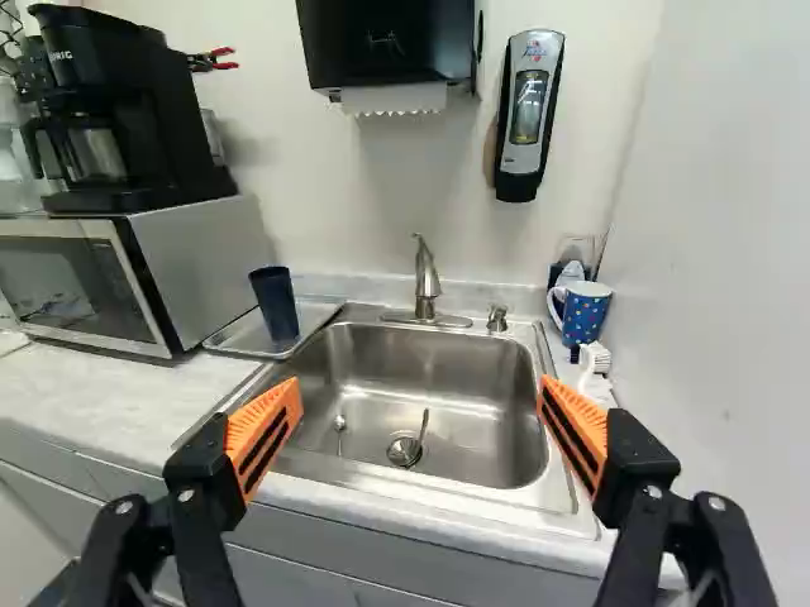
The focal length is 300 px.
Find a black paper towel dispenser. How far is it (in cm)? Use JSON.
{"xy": [386, 44], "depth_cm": 47.4}
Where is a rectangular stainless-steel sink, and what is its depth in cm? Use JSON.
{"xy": [379, 361], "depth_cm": 86.0}
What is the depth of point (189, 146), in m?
0.644
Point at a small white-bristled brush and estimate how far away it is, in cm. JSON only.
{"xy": [596, 358], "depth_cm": 59.8}
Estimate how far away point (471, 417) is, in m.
0.792
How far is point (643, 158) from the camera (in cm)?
55.9
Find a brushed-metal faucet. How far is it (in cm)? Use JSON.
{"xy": [428, 278], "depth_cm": 58.8}
